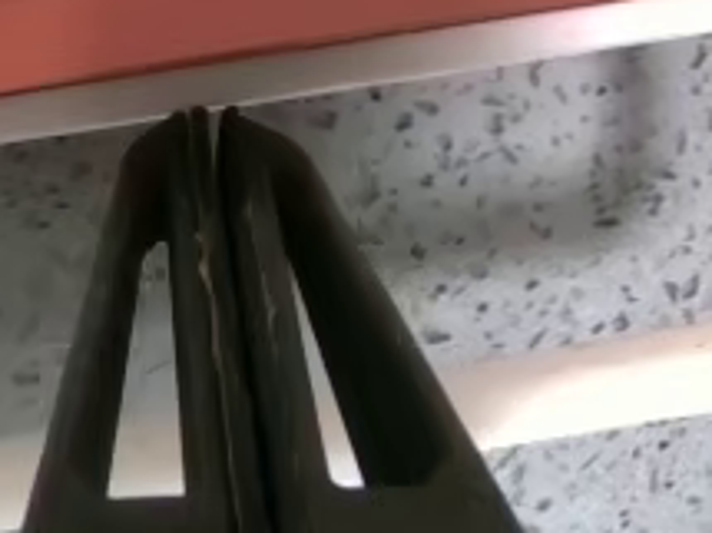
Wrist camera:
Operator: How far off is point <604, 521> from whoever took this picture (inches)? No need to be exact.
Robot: approx. 8 inches
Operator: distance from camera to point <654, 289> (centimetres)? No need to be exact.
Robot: approx. 20 centimetres
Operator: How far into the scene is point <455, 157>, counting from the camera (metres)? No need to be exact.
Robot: approx. 0.19 metres
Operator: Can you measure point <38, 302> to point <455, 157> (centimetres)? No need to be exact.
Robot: approx. 7 centimetres
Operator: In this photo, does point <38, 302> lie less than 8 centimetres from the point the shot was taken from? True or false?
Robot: false
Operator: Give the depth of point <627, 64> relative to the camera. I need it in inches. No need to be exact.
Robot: approx. 8 inches
